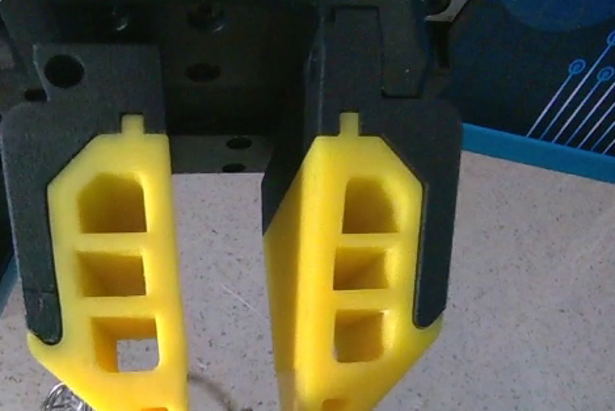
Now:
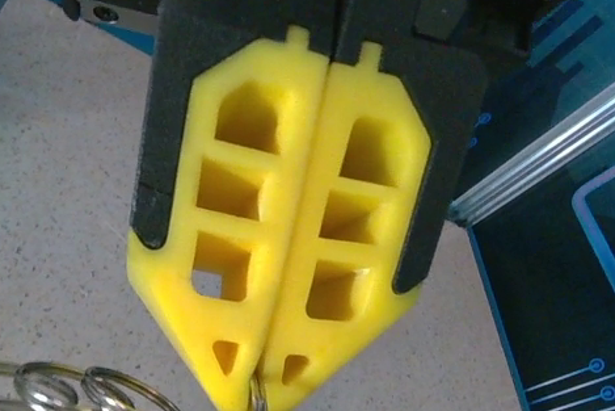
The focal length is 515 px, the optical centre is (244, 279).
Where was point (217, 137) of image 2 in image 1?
moved
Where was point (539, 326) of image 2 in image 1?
out of view
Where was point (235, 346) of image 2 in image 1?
moved
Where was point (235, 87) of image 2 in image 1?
moved
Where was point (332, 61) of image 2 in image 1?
moved
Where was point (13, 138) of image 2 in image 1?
hidden
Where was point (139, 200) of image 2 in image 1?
moved
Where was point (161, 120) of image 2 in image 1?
moved
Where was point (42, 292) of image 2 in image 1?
hidden
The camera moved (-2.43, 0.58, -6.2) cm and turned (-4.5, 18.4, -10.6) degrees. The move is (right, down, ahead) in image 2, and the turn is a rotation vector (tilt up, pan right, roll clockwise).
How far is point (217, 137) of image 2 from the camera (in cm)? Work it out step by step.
Match in image 1: it moved, so can't triangulate
Depth ≈ 8.1 cm
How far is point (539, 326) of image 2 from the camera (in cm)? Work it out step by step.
Match in image 1: out of view, so can't triangulate
Depth ≈ 71.0 cm
